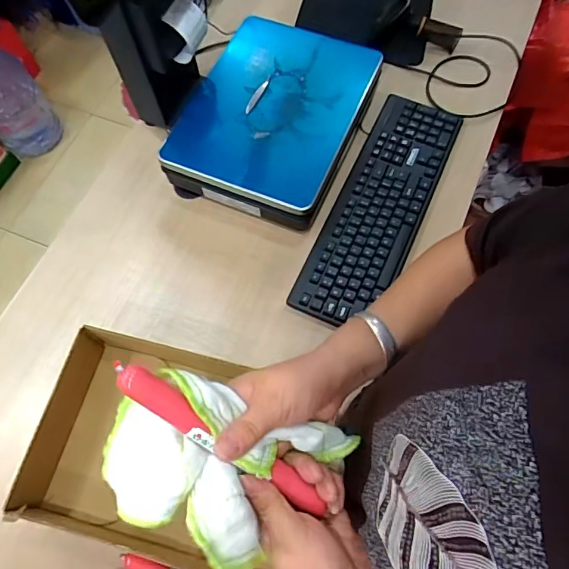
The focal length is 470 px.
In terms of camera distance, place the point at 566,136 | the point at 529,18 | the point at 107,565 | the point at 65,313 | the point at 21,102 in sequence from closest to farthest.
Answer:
1. the point at 107,565
2. the point at 65,313
3. the point at 529,18
4. the point at 566,136
5. the point at 21,102

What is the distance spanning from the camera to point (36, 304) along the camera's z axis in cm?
72.7

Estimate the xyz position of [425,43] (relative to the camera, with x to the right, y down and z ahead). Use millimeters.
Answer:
(279, -478, 925)

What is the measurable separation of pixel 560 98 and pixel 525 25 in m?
0.209

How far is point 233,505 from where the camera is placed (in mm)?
328

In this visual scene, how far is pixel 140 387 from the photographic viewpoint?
324 millimetres

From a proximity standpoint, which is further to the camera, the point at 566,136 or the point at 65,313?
the point at 566,136

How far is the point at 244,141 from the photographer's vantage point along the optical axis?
726mm

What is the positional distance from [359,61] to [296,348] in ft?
1.674

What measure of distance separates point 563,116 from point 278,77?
36.85 inches

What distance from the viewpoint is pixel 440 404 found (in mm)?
293

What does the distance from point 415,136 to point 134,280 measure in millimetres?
536

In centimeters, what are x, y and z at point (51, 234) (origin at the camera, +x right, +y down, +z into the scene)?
(-100.2, -21.7, 201.1)

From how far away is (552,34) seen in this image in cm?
118.5

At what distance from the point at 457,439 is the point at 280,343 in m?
0.425

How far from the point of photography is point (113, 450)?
0.371 m

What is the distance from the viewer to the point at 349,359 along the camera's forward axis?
0.387 metres

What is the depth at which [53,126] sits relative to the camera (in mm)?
1930

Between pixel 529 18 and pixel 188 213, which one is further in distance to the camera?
pixel 529 18

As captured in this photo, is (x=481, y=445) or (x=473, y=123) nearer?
(x=481, y=445)

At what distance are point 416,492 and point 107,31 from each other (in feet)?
2.332

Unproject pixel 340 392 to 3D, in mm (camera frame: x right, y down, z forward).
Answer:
(45, 88, 380)

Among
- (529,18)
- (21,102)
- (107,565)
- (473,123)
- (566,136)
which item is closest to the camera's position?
(107,565)
